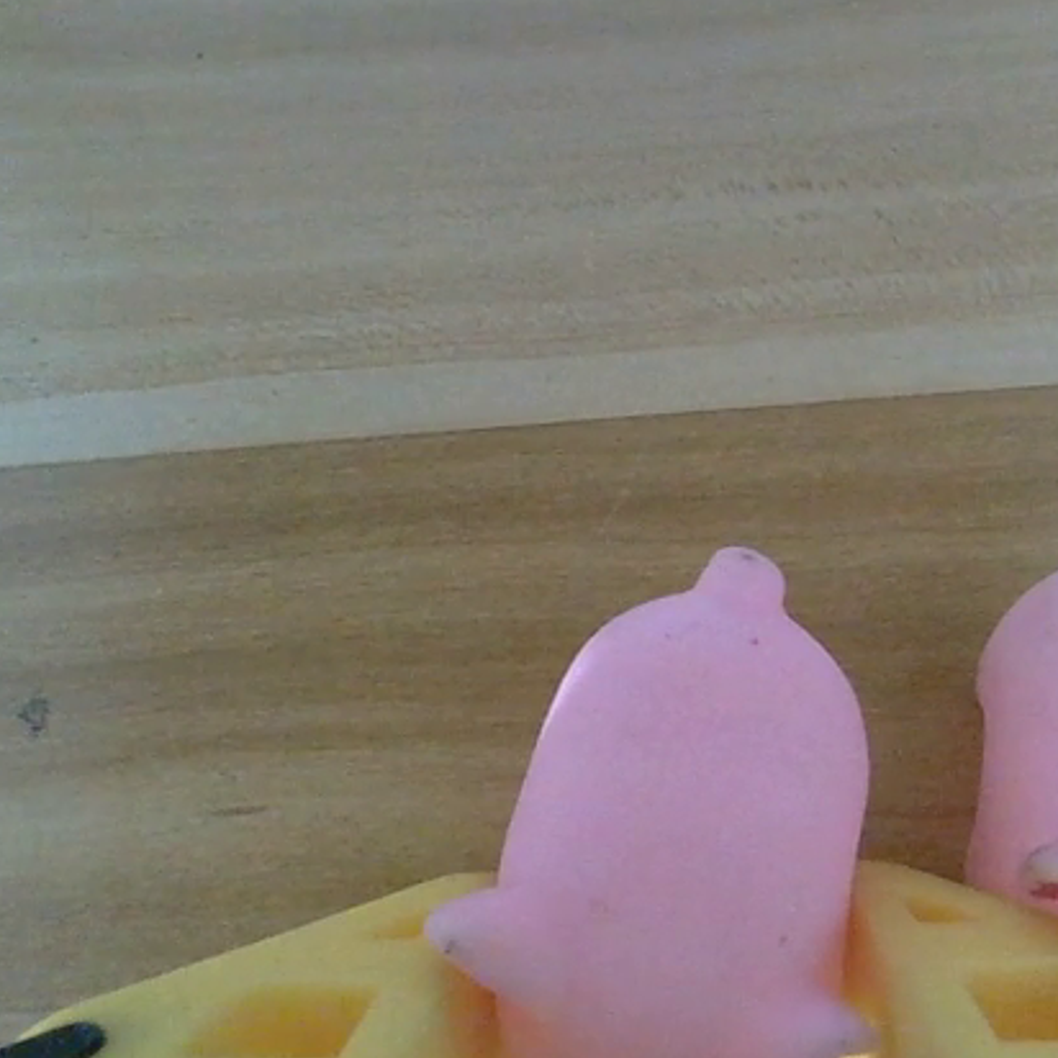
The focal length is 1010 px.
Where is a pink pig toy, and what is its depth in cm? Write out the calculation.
Pixel: (658, 930)
Endpoints: (495, 993), (866, 763)
Span in pixels = sqrt((866 - 495)^2 + (993 - 763)^2) = 437 px
Real span ≈ 3.3 cm
Distance = focal length * real span / span in pixels = 1010 * 3.3 / 437 = 7.6 cm
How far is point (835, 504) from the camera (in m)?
0.116
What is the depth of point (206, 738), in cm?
10.6
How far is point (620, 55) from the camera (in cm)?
14.6
